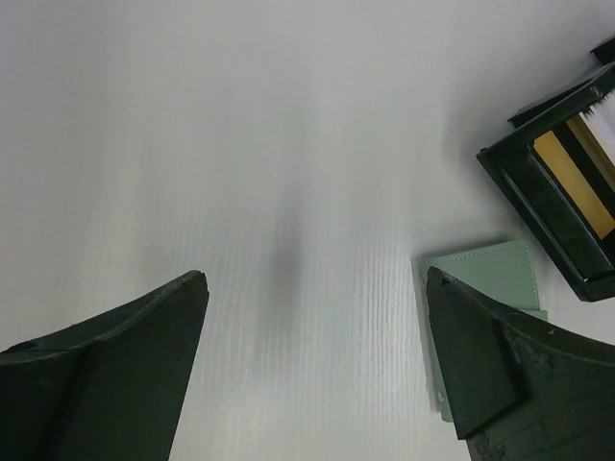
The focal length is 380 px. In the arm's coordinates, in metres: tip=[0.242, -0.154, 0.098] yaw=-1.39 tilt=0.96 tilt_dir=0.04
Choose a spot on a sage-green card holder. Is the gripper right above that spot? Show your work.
Sage-green card holder: pixel (498, 271)
Where the gripper would land: (289, 272)
Offset right in the image: about 0.139 m
Offset up in the image: about 0.001 m
Image right, in the arm's axes = (cos(yaw), sin(yaw)) = (cos(-1.39), sin(-1.39)) = (0.180, -0.984)
Image up, in the arm's axes = (-sin(yaw), cos(yaw)) = (0.984, 0.180)
Move = offset right * image right + offset up * image up = 0.139 * (0.180, -0.984) + 0.001 * (0.984, 0.180) = (0.026, -0.137) m
New position = tip + move = (0.242, -0.154) + (0.026, -0.137) = (0.268, -0.291) m
Length of the move = sqrt(0.026^2 + (-0.137)^2) = 0.139 m
Lined up (within 0.02 m)? 0.139 >= 0.02, so no
